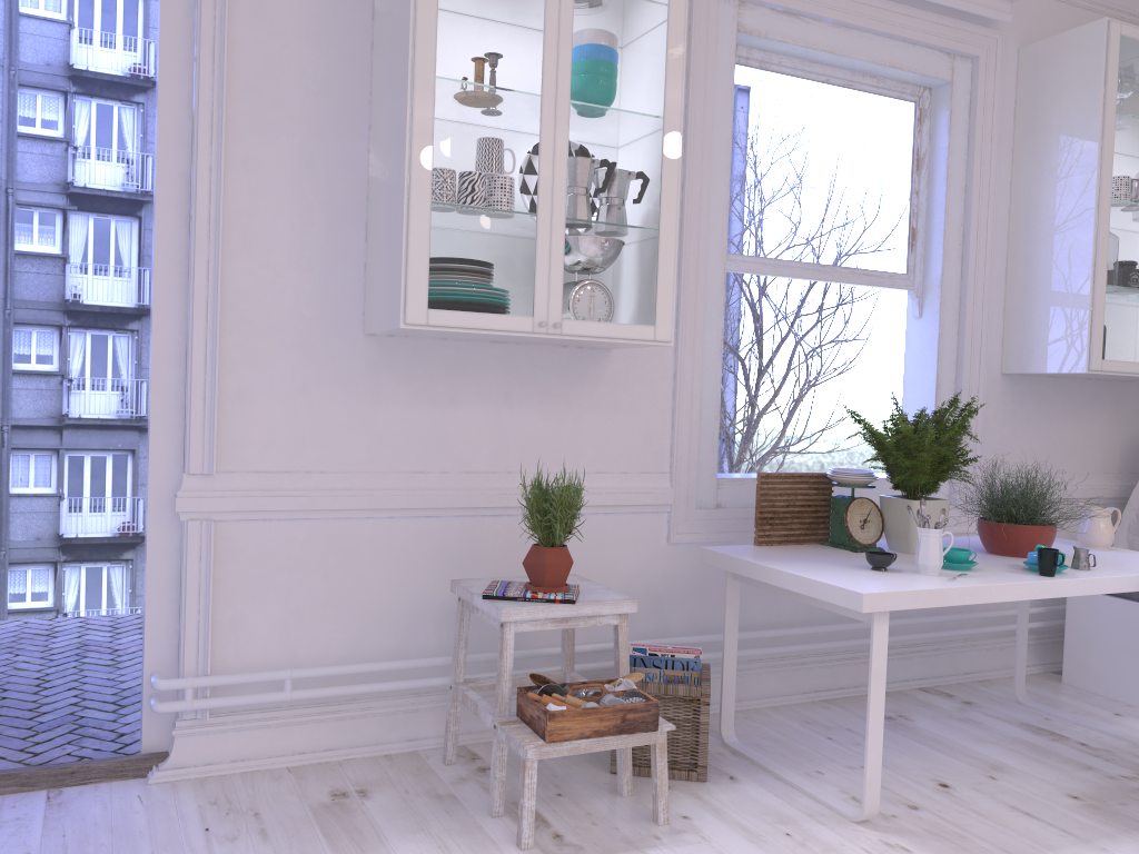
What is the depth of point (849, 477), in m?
3.175
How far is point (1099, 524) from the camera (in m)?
3.377
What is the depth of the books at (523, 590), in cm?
267.0
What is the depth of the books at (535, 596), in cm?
267.0
